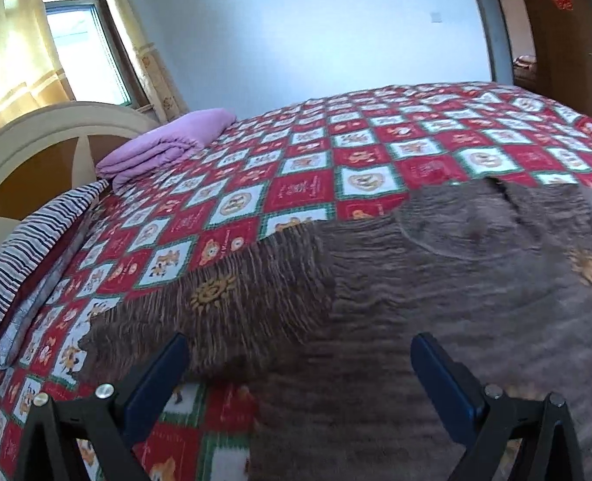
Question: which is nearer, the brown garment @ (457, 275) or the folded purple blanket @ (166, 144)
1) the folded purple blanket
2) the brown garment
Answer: 2

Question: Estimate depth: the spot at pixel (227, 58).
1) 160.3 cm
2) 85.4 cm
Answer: 1

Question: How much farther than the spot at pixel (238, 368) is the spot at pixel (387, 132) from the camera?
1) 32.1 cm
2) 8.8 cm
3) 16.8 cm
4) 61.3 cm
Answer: 1

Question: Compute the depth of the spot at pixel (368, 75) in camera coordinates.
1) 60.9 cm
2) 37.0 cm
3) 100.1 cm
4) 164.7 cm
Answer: 4

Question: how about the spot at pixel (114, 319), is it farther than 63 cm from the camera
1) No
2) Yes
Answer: 1

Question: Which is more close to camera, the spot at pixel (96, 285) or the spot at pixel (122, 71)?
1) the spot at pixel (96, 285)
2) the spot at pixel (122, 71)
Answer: 1

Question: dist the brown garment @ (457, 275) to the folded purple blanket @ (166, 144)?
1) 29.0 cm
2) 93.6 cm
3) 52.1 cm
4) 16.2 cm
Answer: 2

